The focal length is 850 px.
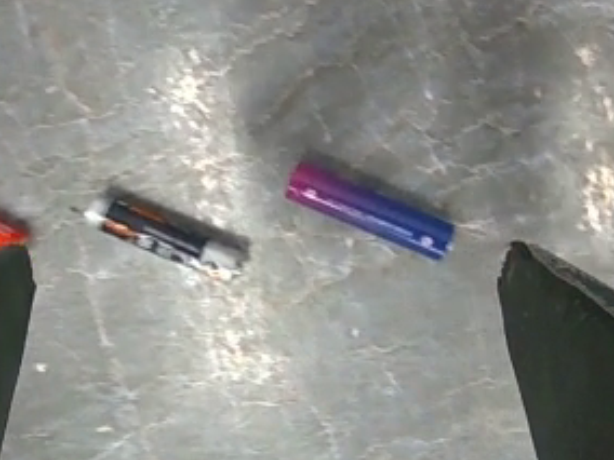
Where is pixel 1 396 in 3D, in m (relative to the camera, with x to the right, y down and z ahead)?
(-0.049, 0.027, 0.136)

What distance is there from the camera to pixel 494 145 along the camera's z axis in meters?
0.210

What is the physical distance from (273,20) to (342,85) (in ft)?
0.078

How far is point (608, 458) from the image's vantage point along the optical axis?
10.9 cm

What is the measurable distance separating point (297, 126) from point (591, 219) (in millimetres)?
77

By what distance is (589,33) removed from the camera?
0.653 feet

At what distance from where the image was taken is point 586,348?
0.114 metres

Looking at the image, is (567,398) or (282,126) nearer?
(567,398)

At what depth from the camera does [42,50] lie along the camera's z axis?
8.69 inches

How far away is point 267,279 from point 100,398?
0.211 ft

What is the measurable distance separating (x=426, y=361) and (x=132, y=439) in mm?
90

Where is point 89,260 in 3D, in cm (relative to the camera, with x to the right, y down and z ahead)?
(-6.1, 0.8, 23.7)

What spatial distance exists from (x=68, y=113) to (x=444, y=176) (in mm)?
101

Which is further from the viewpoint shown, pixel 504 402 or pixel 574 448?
pixel 504 402

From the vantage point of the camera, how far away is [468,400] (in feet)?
0.760

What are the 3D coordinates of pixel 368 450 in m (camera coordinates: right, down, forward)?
(0.017, 0.061, 0.241)

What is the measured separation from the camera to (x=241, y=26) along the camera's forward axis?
21.1cm

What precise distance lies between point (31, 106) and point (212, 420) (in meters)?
0.102

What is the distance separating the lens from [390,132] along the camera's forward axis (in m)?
0.213

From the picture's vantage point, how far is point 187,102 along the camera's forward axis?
0.219m
